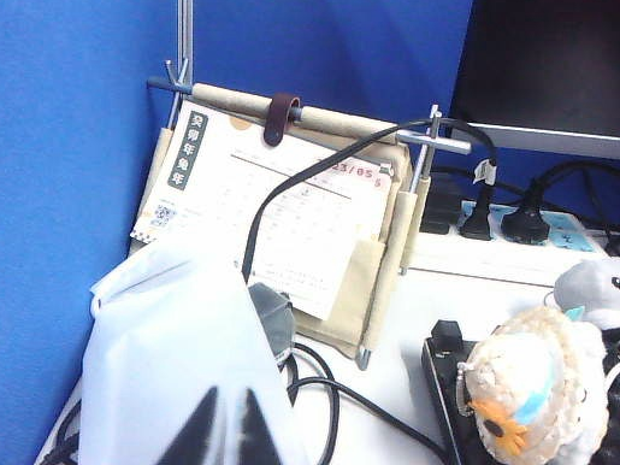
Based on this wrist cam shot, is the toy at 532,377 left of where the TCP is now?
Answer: No.
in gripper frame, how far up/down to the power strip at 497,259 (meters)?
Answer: 0.211 m down.
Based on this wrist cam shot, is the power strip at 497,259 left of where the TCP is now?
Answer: No.
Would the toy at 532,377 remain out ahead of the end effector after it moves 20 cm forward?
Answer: No.
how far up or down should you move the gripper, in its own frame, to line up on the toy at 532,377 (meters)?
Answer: 0.117 m down.
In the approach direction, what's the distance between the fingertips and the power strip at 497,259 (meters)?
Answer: 0.315 m.
